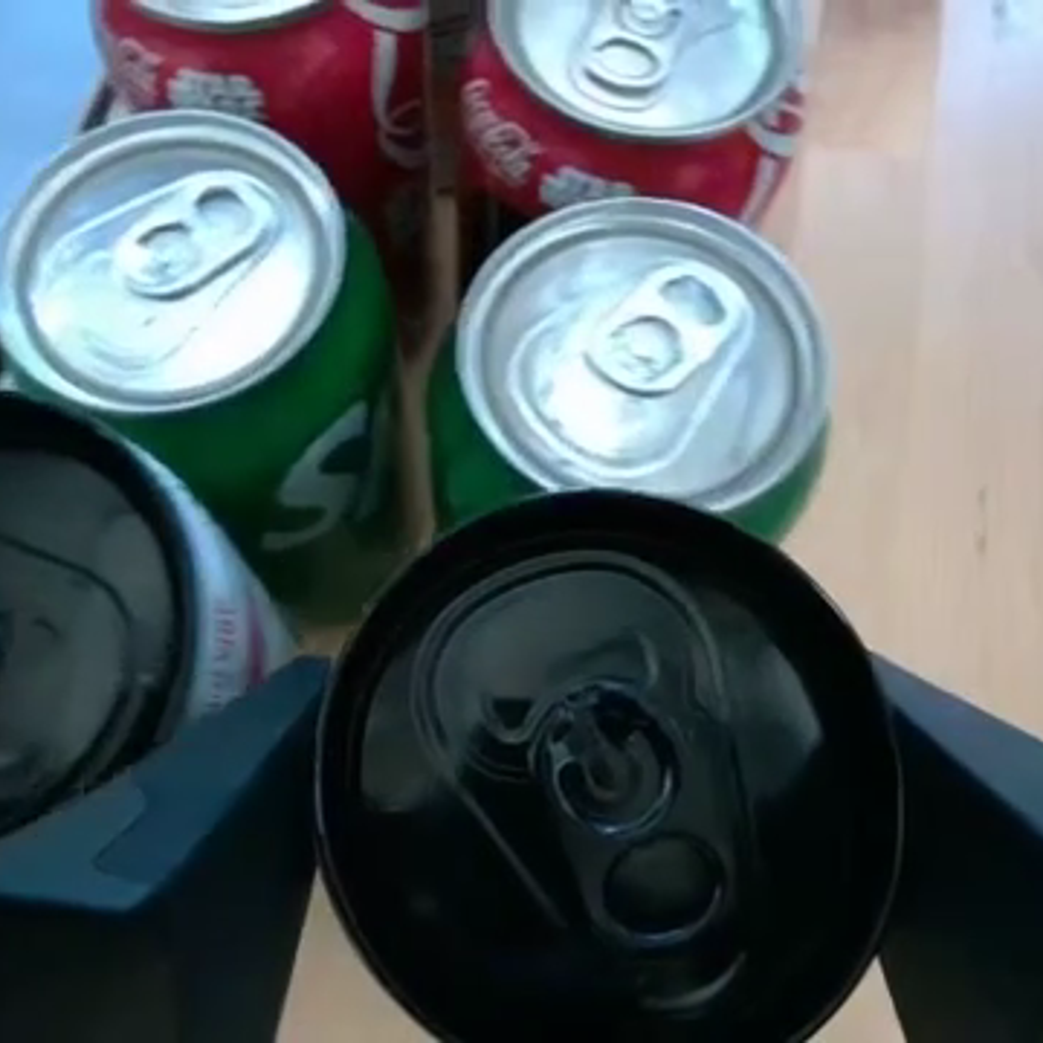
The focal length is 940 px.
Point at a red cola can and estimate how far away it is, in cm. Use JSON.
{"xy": [633, 97], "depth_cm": 15.4}
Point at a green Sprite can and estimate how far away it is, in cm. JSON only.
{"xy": [186, 279], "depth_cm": 14.1}
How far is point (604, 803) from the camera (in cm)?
8.4
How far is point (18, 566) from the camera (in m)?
0.10
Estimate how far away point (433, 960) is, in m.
0.08
